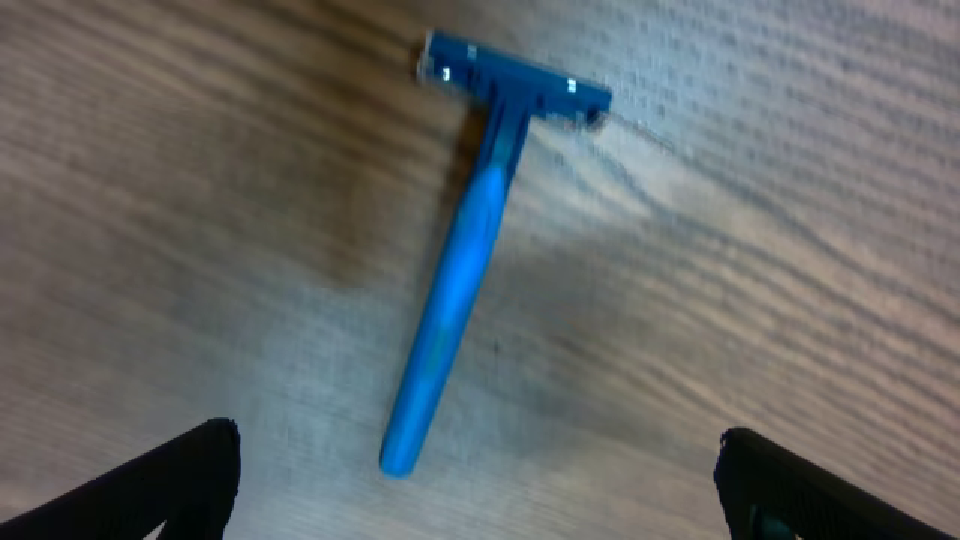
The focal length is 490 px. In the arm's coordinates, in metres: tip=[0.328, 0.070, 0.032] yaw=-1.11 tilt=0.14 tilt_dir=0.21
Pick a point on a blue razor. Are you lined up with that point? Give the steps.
Blue razor: at (521, 90)
Where the gripper would land: (473, 342)
Offset right in the image ~ 0.011 m
Offset up in the image ~ 0.066 m
Image right, in the arm's axes = (cos(yaw), sin(yaw)) = (cos(-1.11), sin(-1.11)) = (0.445, -0.896)
Image up, in the arm's axes = (-sin(yaw), cos(yaw)) = (0.896, 0.445)
Move = offset right * image right + offset up * image up = 0.011 * (0.445, -0.896) + 0.066 * (0.896, 0.445) = (0.064, 0.020) m
Goal = tip + move = (0.328, 0.070) + (0.064, 0.020) = (0.392, 0.090) m
Distance to move = sqrt(0.064**2 + 0.020**2) = 0.067 m
Lined up (within 0.02 m)? 0.067 >= 0.02, so no
